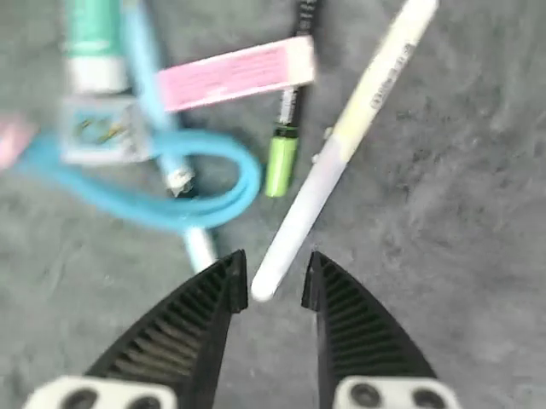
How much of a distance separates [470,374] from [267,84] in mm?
181

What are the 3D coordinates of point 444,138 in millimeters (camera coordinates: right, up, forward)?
(72, 29, 169)

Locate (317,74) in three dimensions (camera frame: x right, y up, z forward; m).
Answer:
(0.015, 0.055, 0.162)

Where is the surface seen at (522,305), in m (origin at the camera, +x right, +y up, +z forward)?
(0.121, -0.050, 0.193)

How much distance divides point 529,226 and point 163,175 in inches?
6.73

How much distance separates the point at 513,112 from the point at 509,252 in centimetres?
6.6

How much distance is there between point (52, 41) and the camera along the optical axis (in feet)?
0.512

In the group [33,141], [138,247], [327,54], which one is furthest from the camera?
[138,247]

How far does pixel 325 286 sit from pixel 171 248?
9.3 centimetres

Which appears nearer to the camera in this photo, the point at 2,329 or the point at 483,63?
the point at 483,63

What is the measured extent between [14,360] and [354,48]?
0.738 ft

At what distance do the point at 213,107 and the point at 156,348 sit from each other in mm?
107

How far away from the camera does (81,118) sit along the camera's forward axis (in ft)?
0.473

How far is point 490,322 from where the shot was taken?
19.5 centimetres

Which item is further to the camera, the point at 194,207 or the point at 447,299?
the point at 447,299

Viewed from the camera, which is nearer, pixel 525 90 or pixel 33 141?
pixel 33 141

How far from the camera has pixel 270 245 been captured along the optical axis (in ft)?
0.594

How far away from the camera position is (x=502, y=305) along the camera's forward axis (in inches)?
7.58

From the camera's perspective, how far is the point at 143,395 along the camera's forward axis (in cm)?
7.3

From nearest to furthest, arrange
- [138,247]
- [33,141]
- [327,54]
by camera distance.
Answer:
[33,141], [327,54], [138,247]

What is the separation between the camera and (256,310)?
0.191m

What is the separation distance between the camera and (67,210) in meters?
0.176

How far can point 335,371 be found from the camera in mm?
84
